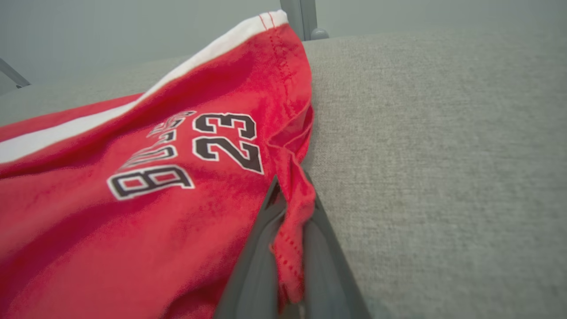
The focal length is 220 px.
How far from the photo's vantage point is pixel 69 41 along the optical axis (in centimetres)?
57.6

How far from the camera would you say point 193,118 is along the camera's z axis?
10.7 centimetres

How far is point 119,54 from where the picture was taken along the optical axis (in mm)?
589

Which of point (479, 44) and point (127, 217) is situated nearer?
point (127, 217)

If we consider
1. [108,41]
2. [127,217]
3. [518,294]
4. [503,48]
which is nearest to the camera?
[518,294]

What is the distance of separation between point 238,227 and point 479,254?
0.083 m

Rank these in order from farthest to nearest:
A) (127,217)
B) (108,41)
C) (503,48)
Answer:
(108,41)
(503,48)
(127,217)

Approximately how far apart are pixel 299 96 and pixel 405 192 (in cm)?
6.8

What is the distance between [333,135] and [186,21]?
21.36 inches

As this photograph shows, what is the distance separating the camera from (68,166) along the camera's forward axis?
0.375 feet

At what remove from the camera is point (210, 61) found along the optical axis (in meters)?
0.119

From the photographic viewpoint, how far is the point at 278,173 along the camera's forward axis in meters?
0.090

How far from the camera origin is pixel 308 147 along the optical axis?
0.347 feet

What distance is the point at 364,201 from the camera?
0.293 feet

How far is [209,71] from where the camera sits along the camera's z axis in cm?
12.0

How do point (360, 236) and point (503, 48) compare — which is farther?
point (503, 48)

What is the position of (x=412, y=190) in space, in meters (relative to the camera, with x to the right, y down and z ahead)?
(0.052, 0.013, 0.088)

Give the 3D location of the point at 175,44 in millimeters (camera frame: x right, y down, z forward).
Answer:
(-273, -288, 540)

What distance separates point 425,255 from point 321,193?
4.2 centimetres

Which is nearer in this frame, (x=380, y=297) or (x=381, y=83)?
(x=380, y=297)

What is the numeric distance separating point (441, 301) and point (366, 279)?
0.074 ft

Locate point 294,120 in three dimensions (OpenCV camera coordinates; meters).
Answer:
(0.005, -0.018, 0.103)

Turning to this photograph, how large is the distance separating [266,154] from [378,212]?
0.054 metres
